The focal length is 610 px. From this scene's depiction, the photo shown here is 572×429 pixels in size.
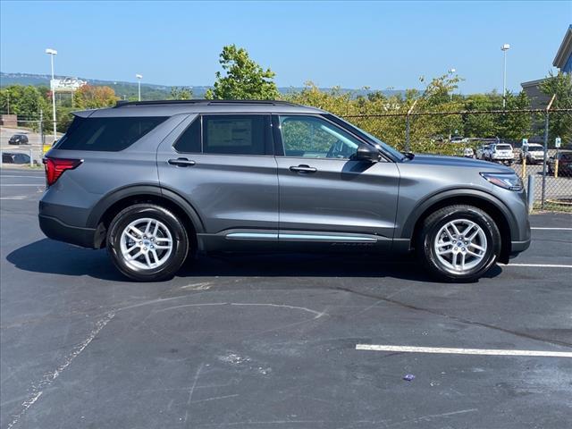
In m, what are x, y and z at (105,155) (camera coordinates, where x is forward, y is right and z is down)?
(6.24, -1.85, -0.60)

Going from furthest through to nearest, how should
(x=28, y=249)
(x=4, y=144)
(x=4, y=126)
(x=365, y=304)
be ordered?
(x=4, y=126), (x=4, y=144), (x=28, y=249), (x=365, y=304)

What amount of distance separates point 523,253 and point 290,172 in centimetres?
346

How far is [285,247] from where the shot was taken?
20.1 ft

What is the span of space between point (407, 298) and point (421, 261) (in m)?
0.63

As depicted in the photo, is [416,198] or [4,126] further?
[4,126]

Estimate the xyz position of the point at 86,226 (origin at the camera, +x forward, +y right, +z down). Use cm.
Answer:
(622, -204, 12)

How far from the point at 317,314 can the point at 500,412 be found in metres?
2.01

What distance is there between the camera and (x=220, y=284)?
6.15 m

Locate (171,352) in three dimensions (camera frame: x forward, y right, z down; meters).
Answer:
(4.41, -0.83, 1.00)

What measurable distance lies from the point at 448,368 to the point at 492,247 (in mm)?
2346

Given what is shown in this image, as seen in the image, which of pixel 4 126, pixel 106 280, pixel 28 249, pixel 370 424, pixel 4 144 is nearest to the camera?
pixel 370 424

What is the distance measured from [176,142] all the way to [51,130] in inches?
1953

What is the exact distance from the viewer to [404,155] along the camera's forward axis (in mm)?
6492

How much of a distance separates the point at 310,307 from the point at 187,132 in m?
2.26

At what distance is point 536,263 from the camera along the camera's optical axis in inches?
278

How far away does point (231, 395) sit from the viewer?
3.71 m

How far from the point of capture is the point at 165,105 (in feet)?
21.2

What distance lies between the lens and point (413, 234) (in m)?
6.14

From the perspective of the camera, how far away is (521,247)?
239 inches

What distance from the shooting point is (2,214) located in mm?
11078

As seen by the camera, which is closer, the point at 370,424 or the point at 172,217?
the point at 370,424

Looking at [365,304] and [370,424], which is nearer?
[370,424]
